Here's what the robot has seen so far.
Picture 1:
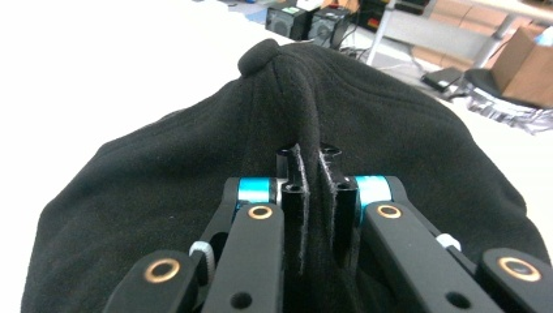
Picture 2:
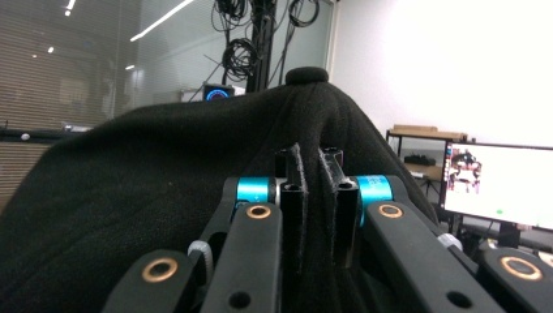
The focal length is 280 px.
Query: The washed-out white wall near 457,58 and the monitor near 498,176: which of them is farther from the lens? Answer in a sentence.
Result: The washed-out white wall is deeper.
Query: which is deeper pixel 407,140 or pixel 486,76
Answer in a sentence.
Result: Pixel 407,140 is further away.
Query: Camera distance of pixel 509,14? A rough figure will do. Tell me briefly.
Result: 241cm, roughly.
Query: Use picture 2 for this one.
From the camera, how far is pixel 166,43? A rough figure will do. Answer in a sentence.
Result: It's roughly 239cm from the lens.
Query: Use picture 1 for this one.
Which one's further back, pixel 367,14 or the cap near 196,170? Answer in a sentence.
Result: Pixel 367,14 is further.
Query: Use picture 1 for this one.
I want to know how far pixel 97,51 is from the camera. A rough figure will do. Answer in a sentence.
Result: That's 32cm.
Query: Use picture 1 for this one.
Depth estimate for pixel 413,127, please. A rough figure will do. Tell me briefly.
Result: Roughly 14cm from the viewpoint.
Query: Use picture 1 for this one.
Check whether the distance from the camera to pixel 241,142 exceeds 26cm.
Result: no
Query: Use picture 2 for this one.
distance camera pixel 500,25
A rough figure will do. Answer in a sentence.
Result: That's 245cm.
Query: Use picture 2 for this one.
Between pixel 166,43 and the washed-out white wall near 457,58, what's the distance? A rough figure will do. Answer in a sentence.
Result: They're about 266cm apart.
